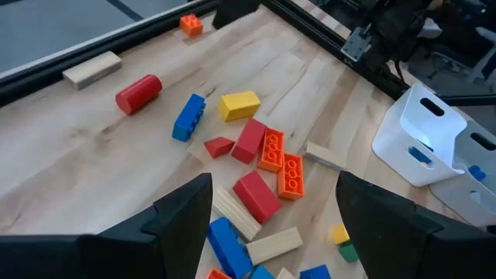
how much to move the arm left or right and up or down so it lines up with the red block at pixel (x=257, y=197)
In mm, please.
Left: 2 millimetres, down: 119 millimetres.
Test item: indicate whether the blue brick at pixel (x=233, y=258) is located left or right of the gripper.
Left.
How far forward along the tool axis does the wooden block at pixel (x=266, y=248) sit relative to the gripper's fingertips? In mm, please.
Around 144 millimetres.
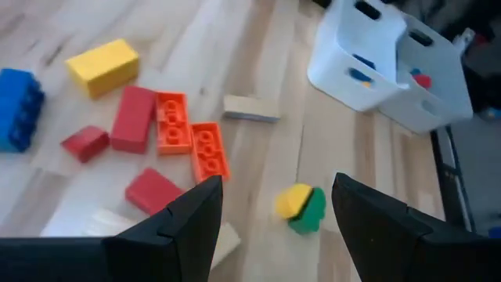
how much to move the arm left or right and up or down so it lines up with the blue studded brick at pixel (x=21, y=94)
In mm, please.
Left: 203 millimetres, up: 23 millimetres.
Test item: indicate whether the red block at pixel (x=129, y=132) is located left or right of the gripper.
Left.
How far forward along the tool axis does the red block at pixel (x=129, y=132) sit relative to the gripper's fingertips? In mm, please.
Around 126 millimetres.
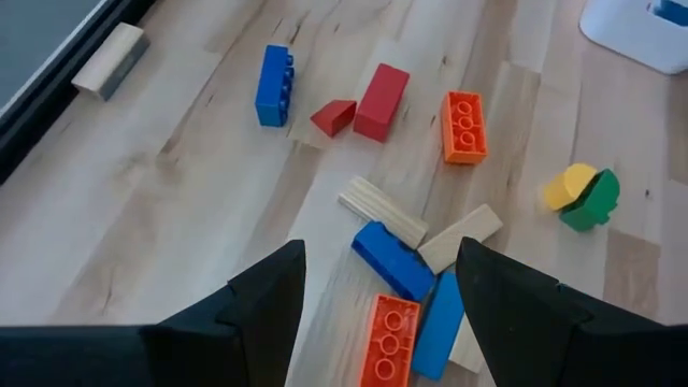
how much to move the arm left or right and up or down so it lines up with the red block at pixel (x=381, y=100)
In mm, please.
Right: 18 millimetres, up: 31 millimetres.
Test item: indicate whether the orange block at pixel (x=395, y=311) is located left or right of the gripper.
Right.
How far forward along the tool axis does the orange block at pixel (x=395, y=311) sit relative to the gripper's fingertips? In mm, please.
Around 116 millimetres.
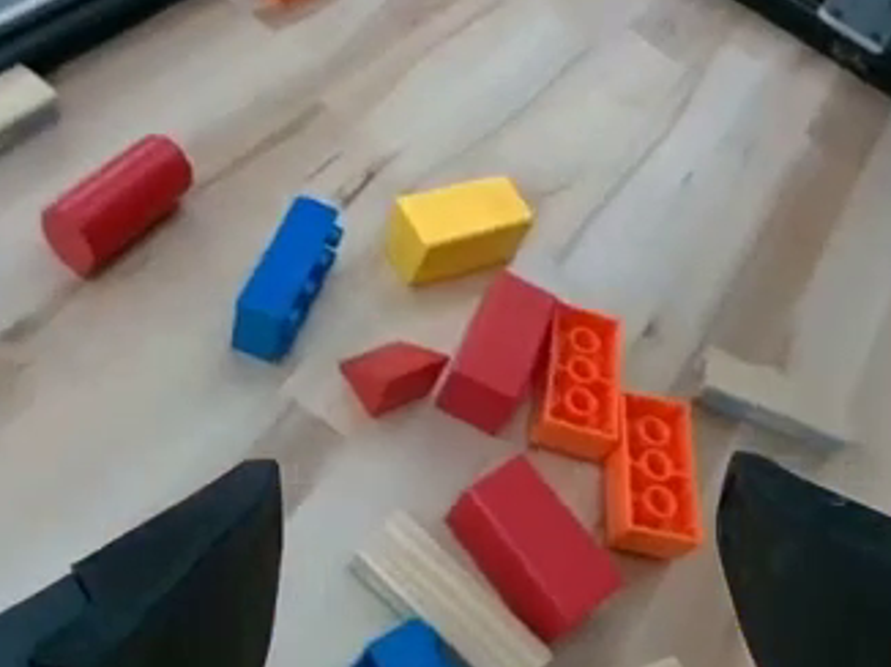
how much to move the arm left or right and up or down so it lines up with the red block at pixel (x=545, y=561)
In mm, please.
Right: 35 millimetres, down: 123 millimetres.
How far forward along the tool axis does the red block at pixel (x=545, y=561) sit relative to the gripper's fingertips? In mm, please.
Around 174 millimetres.
